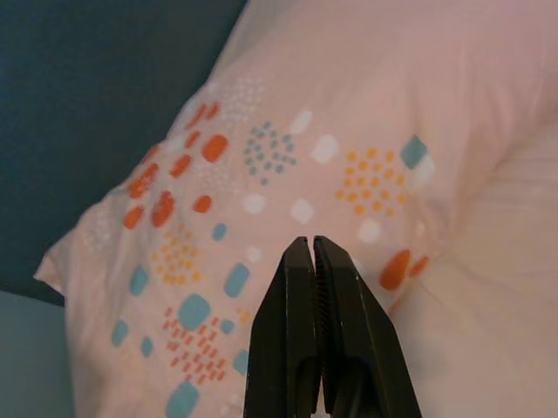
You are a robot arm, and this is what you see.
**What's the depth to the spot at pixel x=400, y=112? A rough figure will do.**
Maybe 28 centimetres.

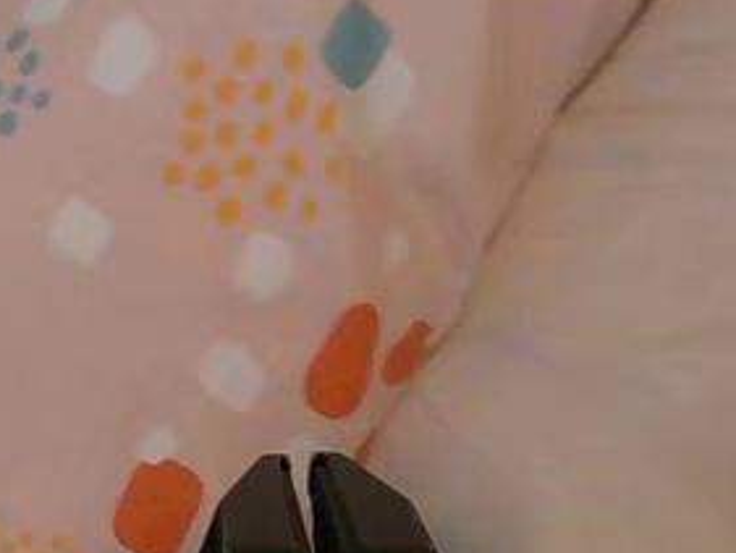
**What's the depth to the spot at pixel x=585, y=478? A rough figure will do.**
Maybe 35 centimetres.

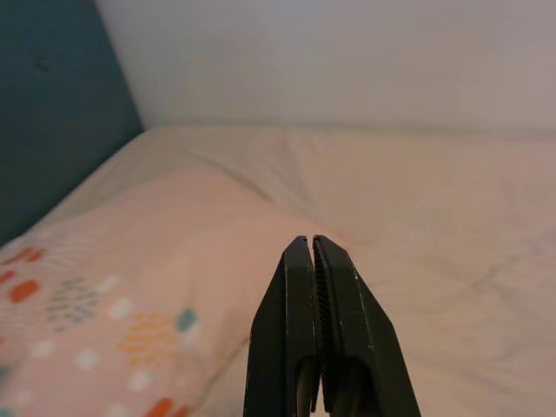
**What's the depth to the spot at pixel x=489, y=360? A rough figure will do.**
Maybe 42 centimetres.

